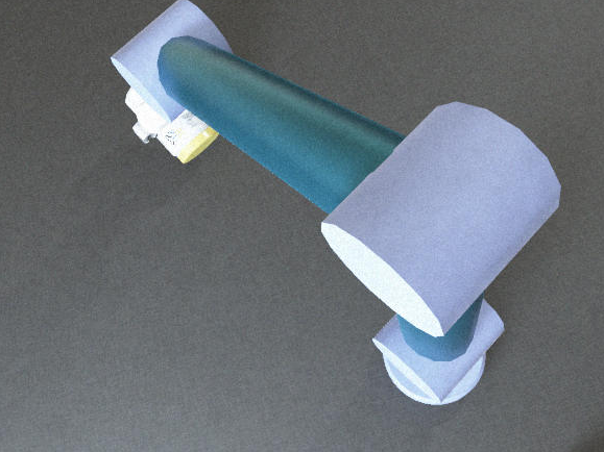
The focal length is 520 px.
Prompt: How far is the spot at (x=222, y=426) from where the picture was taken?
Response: 28.9 inches, roughly.

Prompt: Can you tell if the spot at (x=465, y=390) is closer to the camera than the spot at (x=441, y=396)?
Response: nope

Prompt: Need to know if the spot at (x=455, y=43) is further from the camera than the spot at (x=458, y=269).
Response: yep

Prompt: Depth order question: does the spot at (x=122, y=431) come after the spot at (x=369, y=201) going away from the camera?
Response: yep

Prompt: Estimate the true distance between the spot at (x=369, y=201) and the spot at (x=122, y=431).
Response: Around 24.9 inches, point to point.

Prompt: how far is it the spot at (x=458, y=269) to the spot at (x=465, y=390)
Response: About 17.3 inches, straight-line.

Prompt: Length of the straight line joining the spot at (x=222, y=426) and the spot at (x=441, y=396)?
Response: Somewhere around 13.1 inches.

